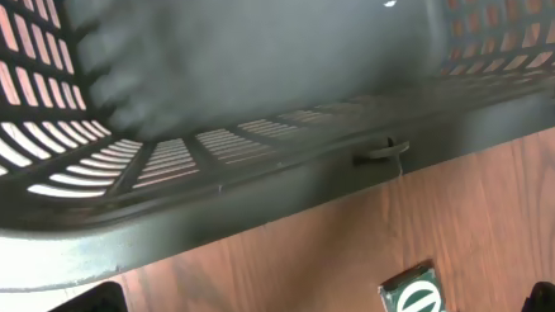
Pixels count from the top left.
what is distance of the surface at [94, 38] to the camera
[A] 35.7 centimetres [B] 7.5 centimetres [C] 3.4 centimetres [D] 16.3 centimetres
A
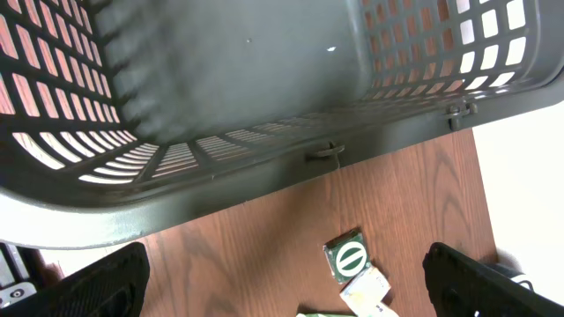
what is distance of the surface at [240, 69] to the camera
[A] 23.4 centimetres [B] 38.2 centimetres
B
